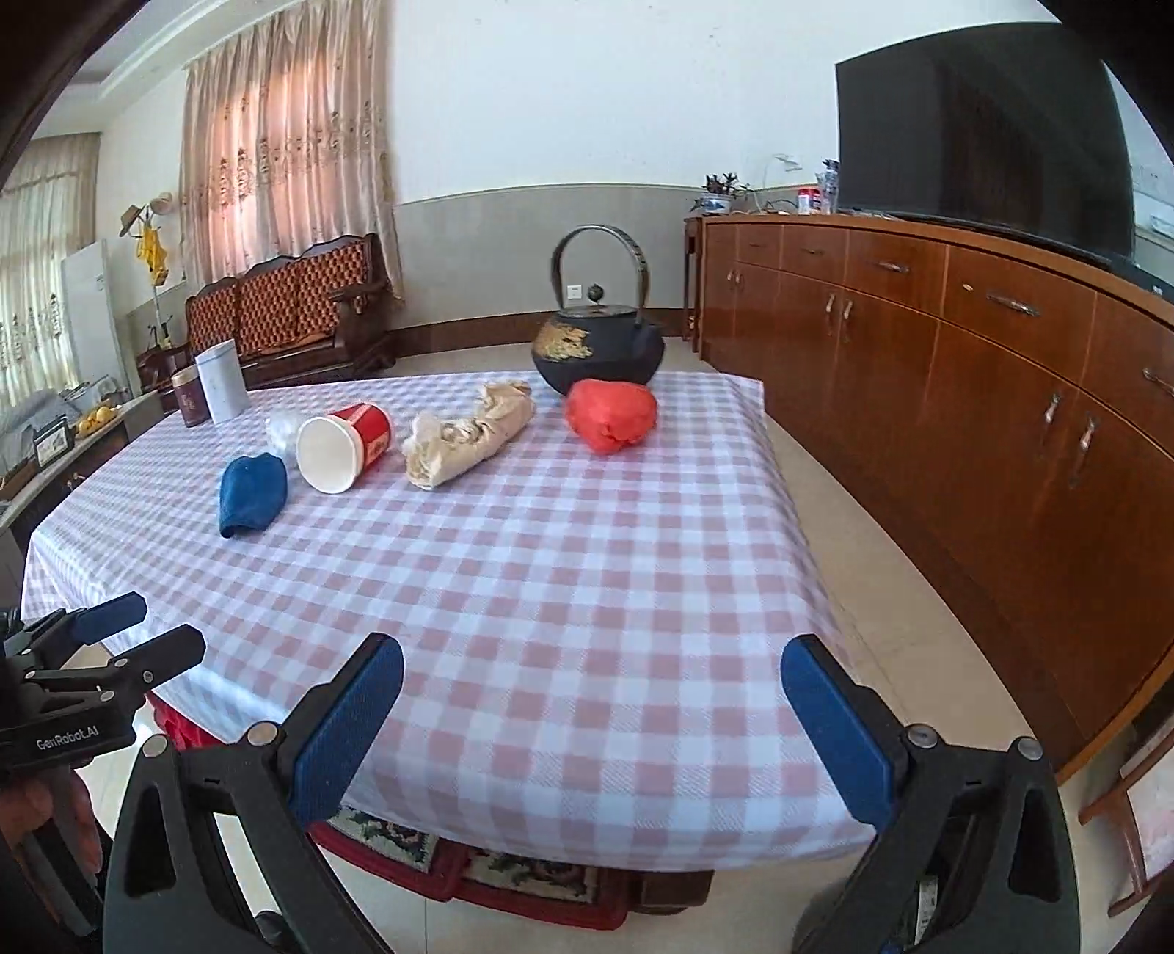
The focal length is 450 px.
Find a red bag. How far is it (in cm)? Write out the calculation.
Position in the image: (613, 415)
Edges: (607, 453), (613, 381)
Span in pixels = sqrt((613 - 607)^2 + (453 - 381)^2) = 72 px
Real span: about 5.7 cm
Depth = focal length * real span / span in pixels = 450 * 5.7 / 72 = 35.6 cm
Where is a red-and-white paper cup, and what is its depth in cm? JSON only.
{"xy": [344, 442], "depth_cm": 32.2}
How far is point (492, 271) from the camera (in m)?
2.33
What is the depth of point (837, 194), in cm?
117.8
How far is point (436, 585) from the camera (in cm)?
24.6
